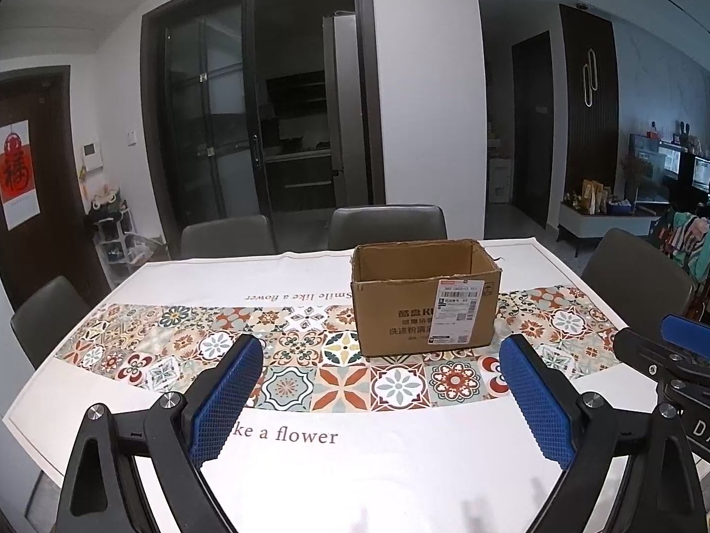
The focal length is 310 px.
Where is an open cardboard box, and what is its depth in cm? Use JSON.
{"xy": [424, 299], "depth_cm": 45.8}
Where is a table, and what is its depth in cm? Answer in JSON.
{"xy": [385, 475], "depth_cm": 30.5}
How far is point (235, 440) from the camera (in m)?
0.345
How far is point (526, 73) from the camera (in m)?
2.730
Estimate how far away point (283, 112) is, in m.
3.488
